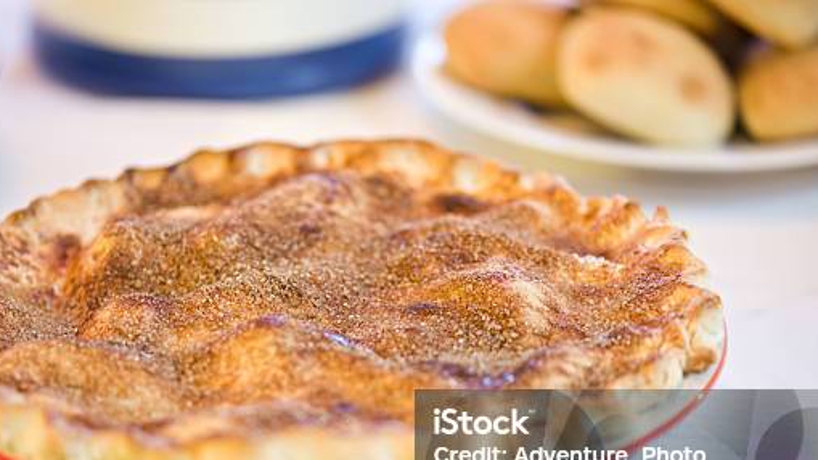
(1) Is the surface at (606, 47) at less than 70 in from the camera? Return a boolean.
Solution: true
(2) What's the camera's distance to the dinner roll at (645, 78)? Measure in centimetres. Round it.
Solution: 85 cm
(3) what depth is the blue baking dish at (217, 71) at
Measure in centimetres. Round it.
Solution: 98 cm
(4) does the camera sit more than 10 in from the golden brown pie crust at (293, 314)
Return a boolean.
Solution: true
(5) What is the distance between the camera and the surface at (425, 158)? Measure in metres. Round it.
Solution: 0.74 m
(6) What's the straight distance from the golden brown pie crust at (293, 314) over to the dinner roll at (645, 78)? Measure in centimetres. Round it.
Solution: 27 cm
